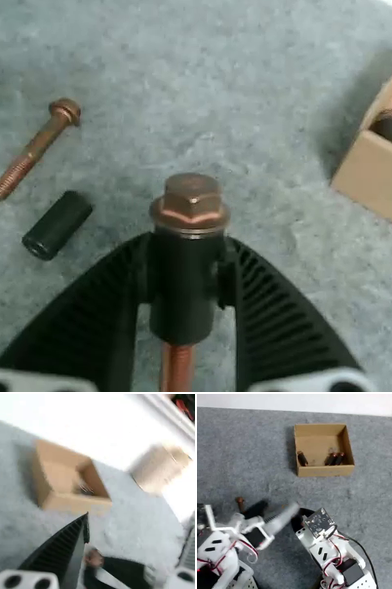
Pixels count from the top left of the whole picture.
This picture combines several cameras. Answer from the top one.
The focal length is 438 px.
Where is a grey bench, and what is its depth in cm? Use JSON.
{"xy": [229, 46], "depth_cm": 35.5}
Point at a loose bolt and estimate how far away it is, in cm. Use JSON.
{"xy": [33, 151], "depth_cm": 25.0}
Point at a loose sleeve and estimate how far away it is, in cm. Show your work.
Pixel: (56, 223)
Edge pixels: (44, 212), (71, 236)
Apparent span = √((71 − 44)² + (236 − 212)²) = 36 px
Real span ≈ 1.8 cm
Depth = focal length × real span ÷ apparent span = 438 × 1.8 ÷ 36 = 21.9 cm
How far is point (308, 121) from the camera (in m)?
0.312
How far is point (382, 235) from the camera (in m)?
0.258
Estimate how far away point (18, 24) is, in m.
0.332
